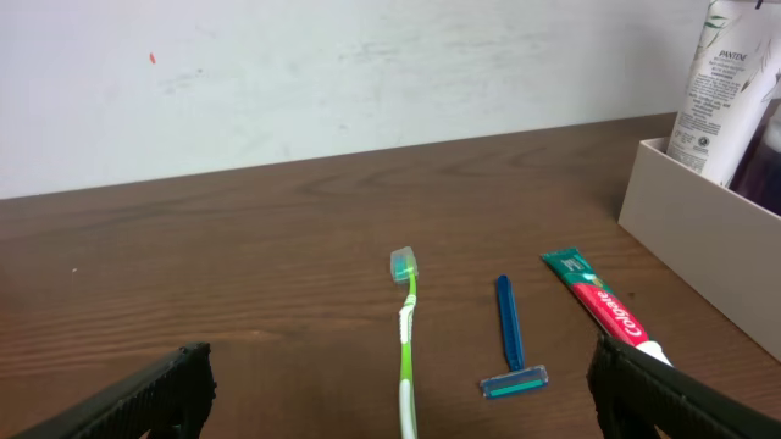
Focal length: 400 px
As the camera sees it, on which side, right or left, is the toothpaste tube seen at 565,261 free to be touched without a sideways swipe also catching the green toothbrush seen at 403,256?
Options: right | left
right
Suppose two copies of the toothpaste tube seen at 565,261 slid sideways at the same speed in opposite directions. Which way, left or right, is the one that exits the photo last going?
Options: right | left
left
